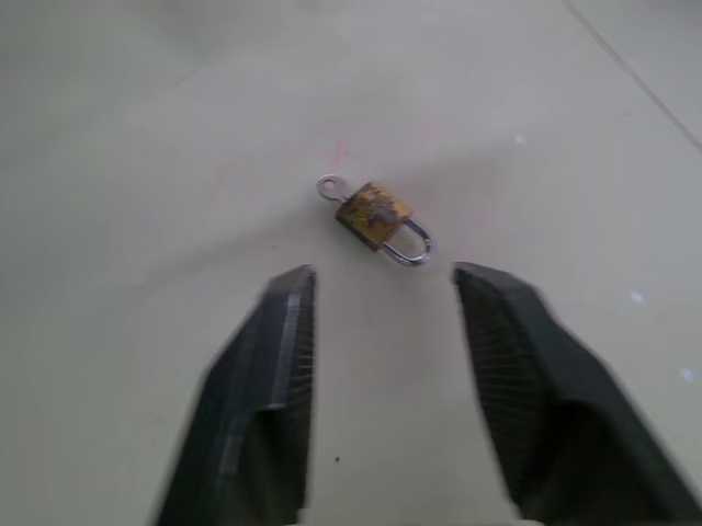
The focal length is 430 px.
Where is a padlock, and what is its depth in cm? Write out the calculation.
Position in the image: (371, 213)
Edge pixels: (325, 176), (428, 258)
Apparent span = sqrt((428 - 325)^2 + (258 - 176)^2) = 132 px
Real span: about 5.5 cm
Distance = focal length * real span / apparent span = 430 * 5.5 / 132 = 17.9 cm
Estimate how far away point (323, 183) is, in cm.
18.0
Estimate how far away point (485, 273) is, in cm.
8.8
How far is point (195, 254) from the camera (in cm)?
16.0
